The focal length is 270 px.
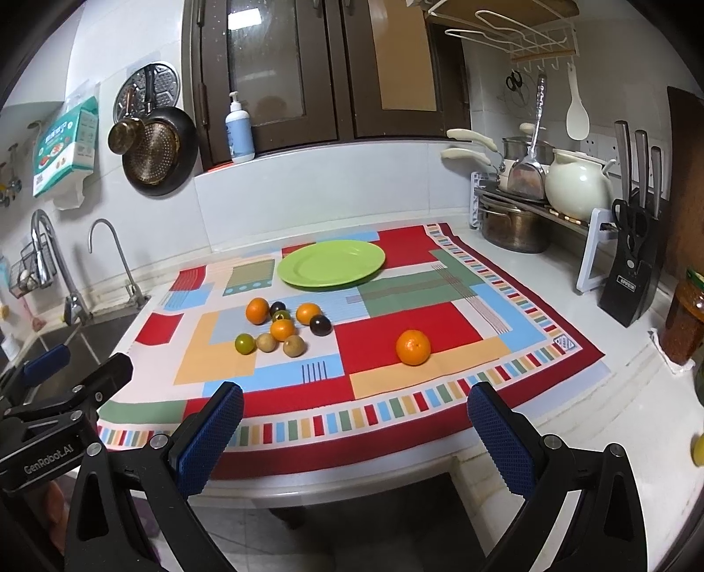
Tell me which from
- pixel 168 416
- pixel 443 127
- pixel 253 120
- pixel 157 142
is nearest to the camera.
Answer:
pixel 168 416

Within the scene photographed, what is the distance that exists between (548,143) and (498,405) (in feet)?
2.270

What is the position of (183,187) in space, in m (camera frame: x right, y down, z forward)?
(-0.419, -0.280, 0.518)

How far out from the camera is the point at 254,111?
1.731 ft

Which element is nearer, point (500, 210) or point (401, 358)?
point (401, 358)

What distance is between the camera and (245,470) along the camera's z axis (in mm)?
205

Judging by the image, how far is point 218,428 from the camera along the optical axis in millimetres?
81

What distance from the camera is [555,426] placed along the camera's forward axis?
0.661ft

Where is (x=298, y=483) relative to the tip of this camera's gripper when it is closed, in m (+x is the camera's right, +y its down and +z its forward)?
(-0.051, 0.121, 0.065)

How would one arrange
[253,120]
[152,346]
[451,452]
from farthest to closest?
1. [253,120]
2. [152,346]
3. [451,452]

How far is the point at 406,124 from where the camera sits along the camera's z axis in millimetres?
608

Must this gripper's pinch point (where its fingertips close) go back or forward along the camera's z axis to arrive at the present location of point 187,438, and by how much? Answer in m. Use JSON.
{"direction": "back", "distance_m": 0.063}

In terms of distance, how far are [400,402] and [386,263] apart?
1.111 ft

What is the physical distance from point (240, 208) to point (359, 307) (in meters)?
0.405

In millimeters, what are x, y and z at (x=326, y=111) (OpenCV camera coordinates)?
(-76, -483, 558)

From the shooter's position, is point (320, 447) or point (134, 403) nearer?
point (320, 447)

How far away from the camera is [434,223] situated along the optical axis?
26.84 inches

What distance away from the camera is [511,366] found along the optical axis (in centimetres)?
28.2

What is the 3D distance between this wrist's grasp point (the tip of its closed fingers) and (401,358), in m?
0.182

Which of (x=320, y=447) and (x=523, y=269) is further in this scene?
(x=523, y=269)

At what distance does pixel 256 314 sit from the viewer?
38.9 centimetres

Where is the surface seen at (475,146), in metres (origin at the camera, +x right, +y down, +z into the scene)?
(0.330, -0.432, 0.608)

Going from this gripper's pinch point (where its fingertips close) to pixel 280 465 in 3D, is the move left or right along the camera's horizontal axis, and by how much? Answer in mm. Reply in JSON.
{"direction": "left", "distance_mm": 71}

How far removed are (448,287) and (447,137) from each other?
1.643 feet

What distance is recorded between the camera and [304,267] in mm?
553

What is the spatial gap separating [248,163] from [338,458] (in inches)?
23.99

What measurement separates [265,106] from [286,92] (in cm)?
6.5
